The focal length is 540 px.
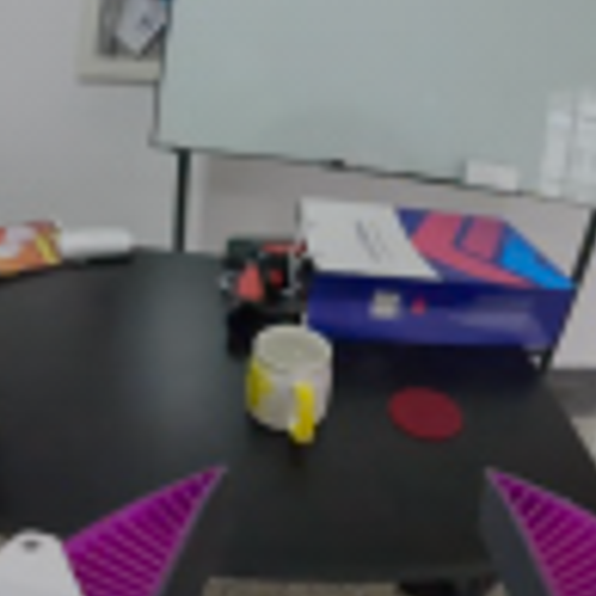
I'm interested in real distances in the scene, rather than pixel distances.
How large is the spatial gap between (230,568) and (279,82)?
952 mm

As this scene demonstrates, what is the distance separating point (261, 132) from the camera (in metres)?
1.12

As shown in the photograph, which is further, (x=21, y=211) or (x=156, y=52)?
(x=21, y=211)

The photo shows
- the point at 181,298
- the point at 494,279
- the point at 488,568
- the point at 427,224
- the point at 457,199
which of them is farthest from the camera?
the point at 457,199

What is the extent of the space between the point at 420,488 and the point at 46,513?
0.37 m

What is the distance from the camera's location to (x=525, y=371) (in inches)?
28.61

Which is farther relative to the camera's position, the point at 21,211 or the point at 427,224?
the point at 21,211

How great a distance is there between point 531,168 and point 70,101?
133.8 cm

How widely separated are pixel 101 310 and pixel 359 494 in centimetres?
44.4

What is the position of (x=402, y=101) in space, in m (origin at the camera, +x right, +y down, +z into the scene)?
(0.220, -0.426, 1.096)

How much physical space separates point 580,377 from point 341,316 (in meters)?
1.83

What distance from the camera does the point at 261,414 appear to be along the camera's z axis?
568 mm

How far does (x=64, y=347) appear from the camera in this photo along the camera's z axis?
0.64 metres

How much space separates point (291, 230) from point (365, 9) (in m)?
0.77

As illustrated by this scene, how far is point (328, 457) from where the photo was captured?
545 mm

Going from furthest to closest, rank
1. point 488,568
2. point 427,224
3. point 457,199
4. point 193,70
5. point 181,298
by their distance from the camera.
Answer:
point 457,199 > point 193,70 > point 427,224 > point 181,298 > point 488,568

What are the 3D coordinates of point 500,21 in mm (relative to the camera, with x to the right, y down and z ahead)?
(440, -618, 1024)

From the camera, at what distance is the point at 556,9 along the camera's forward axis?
1.01 m

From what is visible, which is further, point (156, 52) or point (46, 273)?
point (156, 52)

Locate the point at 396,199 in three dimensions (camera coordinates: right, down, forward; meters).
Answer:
(0.299, -0.302, 1.614)

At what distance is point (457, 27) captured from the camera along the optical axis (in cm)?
103.3

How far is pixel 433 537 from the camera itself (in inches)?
18.12

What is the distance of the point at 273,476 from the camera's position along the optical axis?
51.3 centimetres
